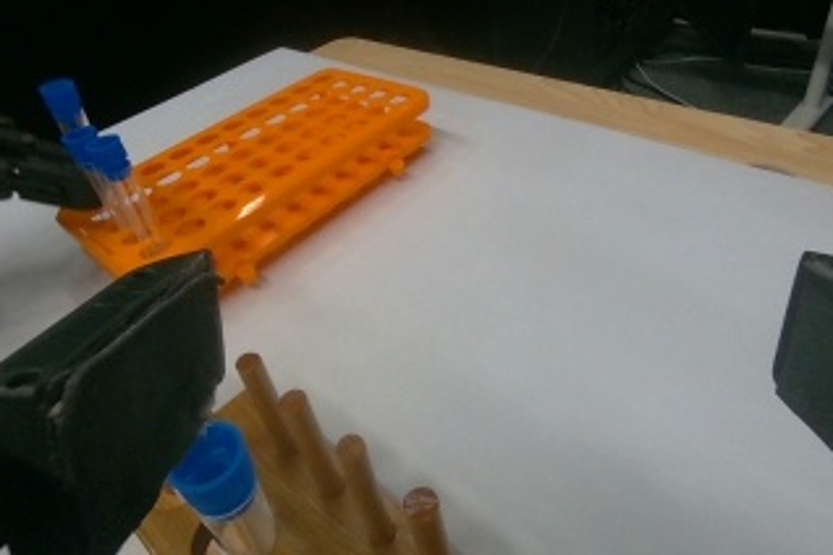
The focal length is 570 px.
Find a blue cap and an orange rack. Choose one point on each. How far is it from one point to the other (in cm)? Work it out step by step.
Blue cap: pixel (58, 95), depth ~ 27.3 cm
Orange rack: pixel (250, 181), depth ~ 36.2 cm
Offset in the image plane ~ 7.2 cm
Depth offset = 36.2 - 27.3 = 8.9 cm
Straight-line distance = sqrt(offset in the image plane**2 + depth offset**2) = sqrt(7.2**2 + 8.9**2) = 11.4 cm
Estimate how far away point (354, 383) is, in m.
0.286
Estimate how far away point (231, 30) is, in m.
1.219
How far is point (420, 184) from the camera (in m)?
0.418
